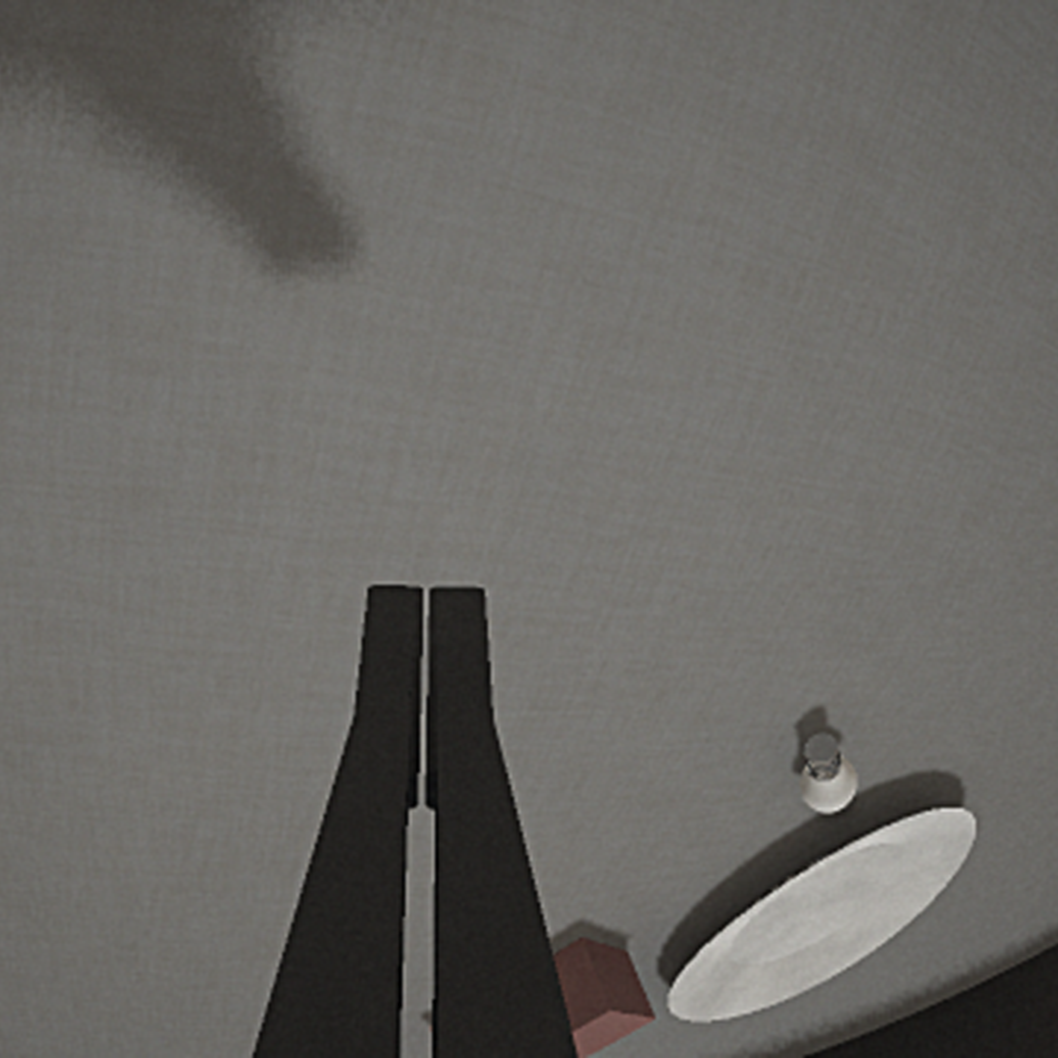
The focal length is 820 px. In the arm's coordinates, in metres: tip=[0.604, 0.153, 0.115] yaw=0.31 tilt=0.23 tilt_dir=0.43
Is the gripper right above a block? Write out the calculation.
Block: pixel (601, 994)
Where the gripper would land: (363, 424)
Error right in the picture ≈ 0.090 m
Error up in the picture ≈ -0.256 m
Picture right, in the arm's axes = (cos(yaw), sin(yaw)) = (cos(0.31), sin(0.31)) = (0.952, 0.305)
Picture up, in the arm's axes = (-sin(yaw), cos(yaw)) = (-0.305, 0.952)
Move = error right × picture right + error up × picture up = 0.090 × (0.952, 0.305) + (-0.256) × (-0.305, 0.952) = (0.164, -0.216) m
Target = tip + move = (0.604, 0.153) + (0.164, -0.216) = (0.768, -0.063) m
Distance to move = √(0.164² + (-0.216)²) = 0.271 m
Lined up (within 0.02 m)? 0.271 ≥ 0.02, so no
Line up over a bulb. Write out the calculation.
Bulb: pixel (827, 774)
Where the gripper would land: (363, 424)
Error right in the picture ≈ 0.167 m
Error up in the picture ≈ -0.144 m
Picture right, in the arm's axes = (cos(yaw), sin(yaw)) = (cos(0.31), sin(0.31)) = (0.952, 0.305)
Picture up, in the arm's axes = (-sin(yaw), cos(yaw)) = (-0.305, 0.952)
Move = error right × picture right + error up × picture up = 0.167 × (0.952, 0.305) + (-0.144) × (-0.305, 0.952) = (0.203, -0.086) m
Target = tip + move = (0.604, 0.153) + (0.203, -0.086) = (0.807, 0.067) m
Distance to move = √(0.203² + (-0.086)²) = 0.220 m
Already lined up (within 0.02 m)? 0.220 ≥ 0.02, so no
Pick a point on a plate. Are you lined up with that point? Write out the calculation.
Plate: pixel (824, 918)
Where the gripper would land: (363, 424)
Error right in the picture ≈ 0.251 m
Error up in the picture ≈ -0.317 m
Picture right, in the arm's axes = (cos(yaw), sin(yaw)) = (cos(0.31), sin(0.31)) = (0.952, 0.305)
Picture up, in the arm's axes = (-sin(yaw), cos(yaw)) = (-0.305, 0.952)
Move = error right × picture right + error up × picture up = 0.251 × (0.952, 0.305) + (-0.317) × (-0.305, 0.952) = (0.336, -0.225) m
Target = tip + move = (0.604, 0.153) + (0.336, -0.225) = (0.940, -0.072) m
Distance to move = √(0.336² + (-0.225)²) = 0.404 m
Lined up (within 0.02 m)? 0.404 ≥ 0.02, so no
